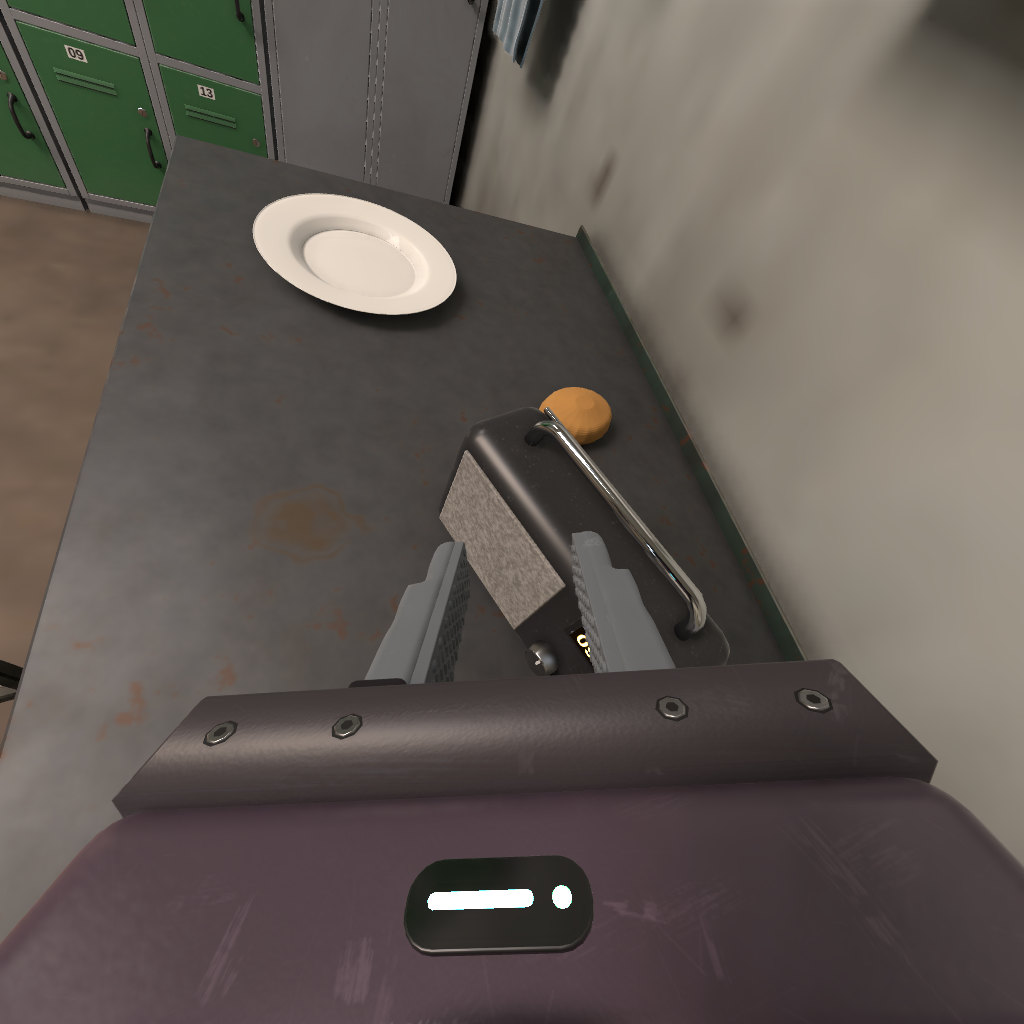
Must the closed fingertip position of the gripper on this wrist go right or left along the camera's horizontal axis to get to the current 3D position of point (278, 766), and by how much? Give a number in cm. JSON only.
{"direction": "left", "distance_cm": 3.7}

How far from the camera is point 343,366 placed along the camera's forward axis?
0.522m

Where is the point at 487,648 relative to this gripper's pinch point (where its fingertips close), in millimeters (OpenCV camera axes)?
(-26, 110, 242)

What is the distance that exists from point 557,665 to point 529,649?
26 mm

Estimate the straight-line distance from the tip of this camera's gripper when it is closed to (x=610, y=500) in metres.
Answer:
0.148

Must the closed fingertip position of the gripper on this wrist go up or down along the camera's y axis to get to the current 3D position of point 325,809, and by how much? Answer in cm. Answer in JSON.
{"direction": "down", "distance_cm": 2.0}

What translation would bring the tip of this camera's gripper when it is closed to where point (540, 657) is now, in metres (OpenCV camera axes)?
(0.020, 0.098, 0.182)

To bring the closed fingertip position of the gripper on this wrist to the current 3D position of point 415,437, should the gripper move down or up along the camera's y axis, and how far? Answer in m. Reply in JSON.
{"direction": "up", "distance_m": 0.105}

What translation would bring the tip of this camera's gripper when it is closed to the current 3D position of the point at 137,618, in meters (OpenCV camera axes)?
(-0.288, 0.063, 0.165)

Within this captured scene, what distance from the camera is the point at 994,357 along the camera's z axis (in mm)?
373

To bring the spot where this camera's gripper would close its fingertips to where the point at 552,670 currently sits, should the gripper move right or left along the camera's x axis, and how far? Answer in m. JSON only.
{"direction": "right", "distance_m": 0.030}

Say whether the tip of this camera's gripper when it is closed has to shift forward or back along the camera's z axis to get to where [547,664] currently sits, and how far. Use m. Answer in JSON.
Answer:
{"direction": "forward", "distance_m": 0.182}

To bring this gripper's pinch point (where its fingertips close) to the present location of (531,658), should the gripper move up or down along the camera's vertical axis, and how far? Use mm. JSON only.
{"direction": "down", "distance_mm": 102}

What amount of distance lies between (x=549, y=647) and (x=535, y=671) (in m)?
0.025

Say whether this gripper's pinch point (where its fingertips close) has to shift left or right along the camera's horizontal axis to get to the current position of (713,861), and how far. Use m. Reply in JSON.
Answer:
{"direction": "right", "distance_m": 0.018}

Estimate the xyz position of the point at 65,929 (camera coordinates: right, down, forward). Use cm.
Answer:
(-4.7, 4.4, 4.5)

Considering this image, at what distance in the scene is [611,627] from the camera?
104 millimetres

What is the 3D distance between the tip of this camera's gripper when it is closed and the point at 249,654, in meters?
0.291

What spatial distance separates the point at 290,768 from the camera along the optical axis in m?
0.062

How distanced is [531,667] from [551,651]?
0.083 feet
